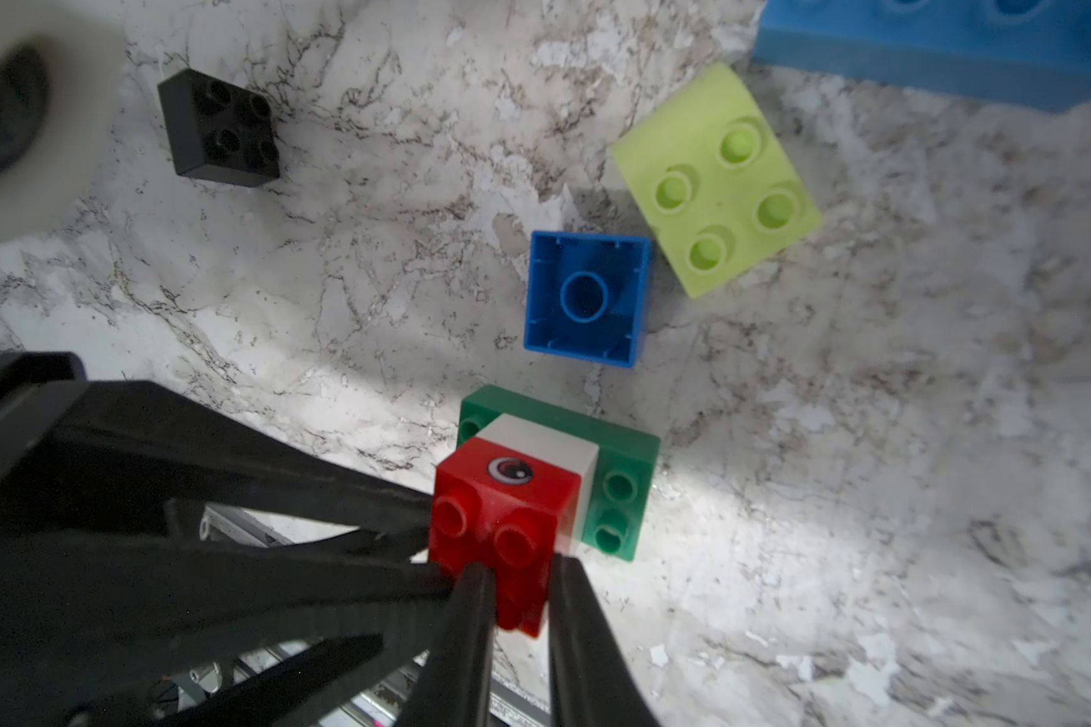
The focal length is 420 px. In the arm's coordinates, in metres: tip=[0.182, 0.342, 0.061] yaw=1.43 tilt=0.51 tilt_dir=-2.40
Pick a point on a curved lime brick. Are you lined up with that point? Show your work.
Curved lime brick: pixel (719, 191)
Going straight down, the gripper lands at: (513, 588)
Gap right in the picture: about 0.037 m
Gap up in the picture: about 0.084 m
Picture right, in the arm's axes = (cos(yaw), sin(yaw)) = (cos(1.43), sin(1.43)) = (0.140, 0.990)
Picture up, in the arm's axes = (-sin(yaw), cos(yaw)) = (-0.990, 0.140)
Move = gap right * picture right + gap up * picture up = 0.037 * (0.140, 0.990) + 0.084 * (-0.990, 0.140) = (-0.078, 0.048) m
Goal = tip + move = (0.182, 0.342) + (-0.078, 0.048) = (0.104, 0.390) m
Length of the move = sqrt((-0.078)^2 + 0.048^2) = 0.092 m
Lined up (within 0.02 m)? 0.092 >= 0.02, so no
